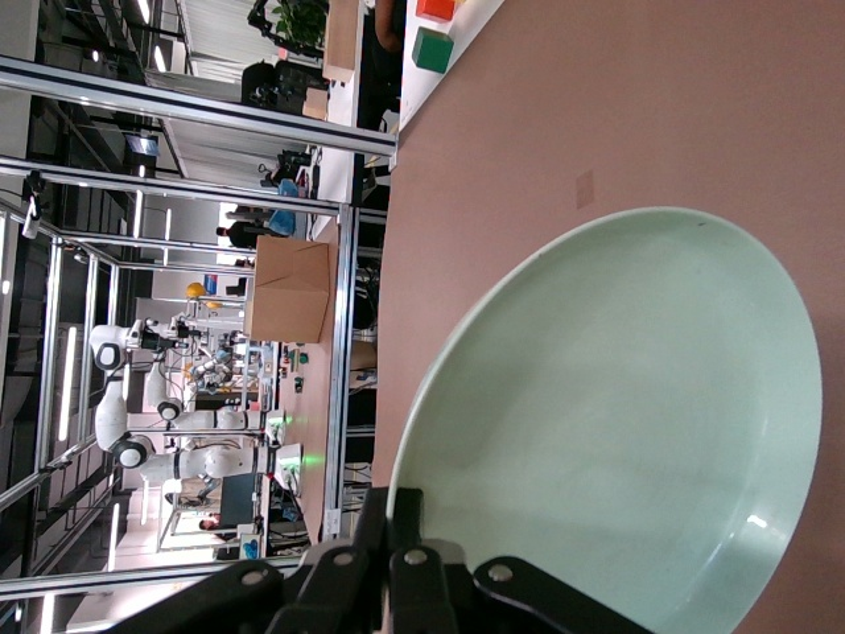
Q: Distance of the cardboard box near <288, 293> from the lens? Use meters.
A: Approx. 1.801 m.
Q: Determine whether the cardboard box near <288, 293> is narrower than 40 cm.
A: Yes.
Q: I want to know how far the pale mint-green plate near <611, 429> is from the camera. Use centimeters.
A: Approx. 19.7 cm.
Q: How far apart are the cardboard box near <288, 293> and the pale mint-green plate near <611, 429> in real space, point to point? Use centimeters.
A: Approx. 170.5 cm.
